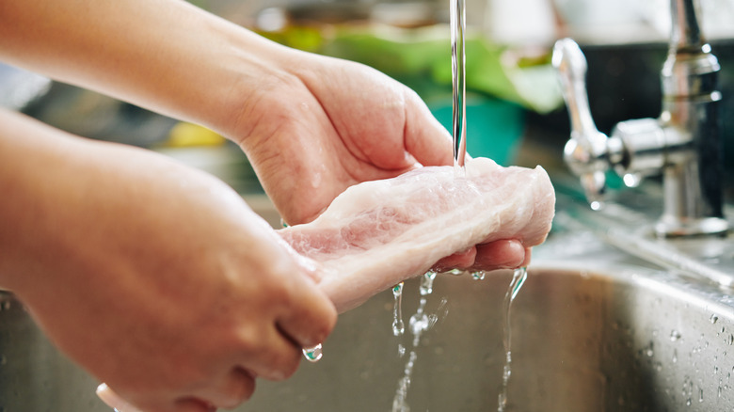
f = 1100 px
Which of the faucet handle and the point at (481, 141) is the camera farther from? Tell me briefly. the point at (481, 141)
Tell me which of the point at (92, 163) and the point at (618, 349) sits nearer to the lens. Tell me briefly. Closer: the point at (92, 163)
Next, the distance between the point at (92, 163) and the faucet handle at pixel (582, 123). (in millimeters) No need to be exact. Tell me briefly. Estimated: 311 millimeters.
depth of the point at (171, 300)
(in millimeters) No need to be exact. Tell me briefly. 375 millimeters or so.
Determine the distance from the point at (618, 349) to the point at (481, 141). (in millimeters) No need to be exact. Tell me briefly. About 230 millimeters, straight-line.
